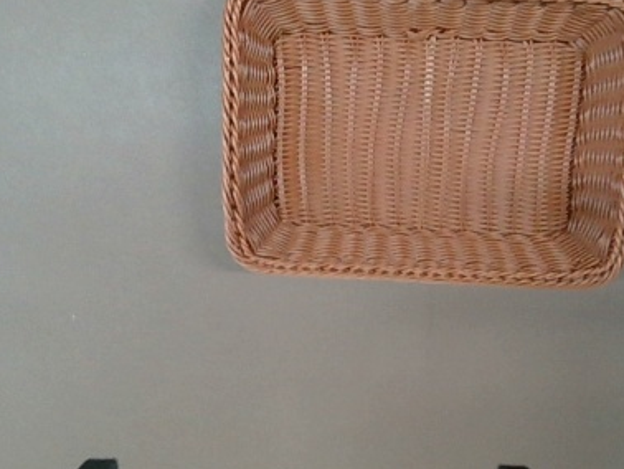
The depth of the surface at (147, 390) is 0.65 metres.
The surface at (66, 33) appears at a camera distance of 0.60 metres.
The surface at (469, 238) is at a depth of 0.59 metres.
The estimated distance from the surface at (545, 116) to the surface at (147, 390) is 0.47 metres.
